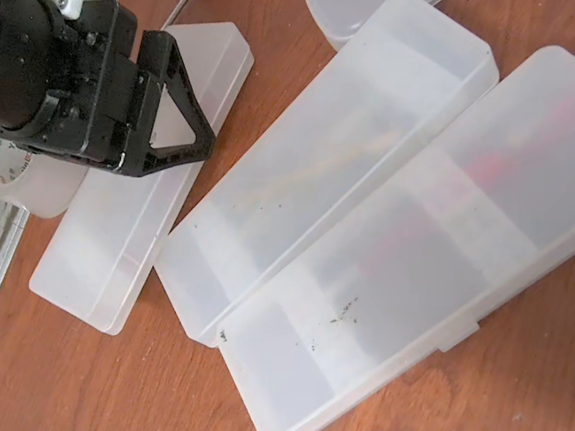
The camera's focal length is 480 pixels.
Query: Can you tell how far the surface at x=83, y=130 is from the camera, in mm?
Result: The camera is 237 millimeters from the surface at x=83, y=130.
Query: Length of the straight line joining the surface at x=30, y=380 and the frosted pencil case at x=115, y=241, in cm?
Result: I'd say 15.2 centimeters.
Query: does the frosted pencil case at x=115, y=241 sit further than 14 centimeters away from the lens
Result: Yes.
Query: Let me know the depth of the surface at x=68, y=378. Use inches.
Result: 13.2 inches from the camera.
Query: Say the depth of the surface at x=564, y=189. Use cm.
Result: Somewhere near 21.3 centimeters.
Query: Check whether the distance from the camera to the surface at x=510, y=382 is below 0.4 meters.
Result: Yes.
